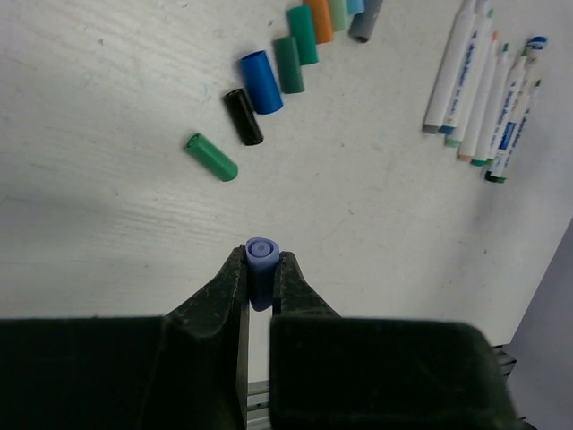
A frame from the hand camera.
the camera and pixel (65,351) more than 0.079 meters apart? Answer yes or no.
=> no
Can you tell if pixel (115,94) is more than 0.09 meters away from the camera? Answer yes or no.
=> yes
Which has the larger distance to the camera, pixel (481,253) or pixel (124,385)?
=> pixel (481,253)
Need depth of pixel (321,45) from the camera. (in meters)
=> 0.21
I need to know which of pixel (454,318) and pixel (44,241) is farther from the camera.
=> pixel (454,318)
how far apart pixel (65,351) and pixel (44,241)
(in meters)
=> 0.16
If you stretched a string from pixel (115,94) straight to pixel (481,253), how long would it be? (in meters)
=> 0.45
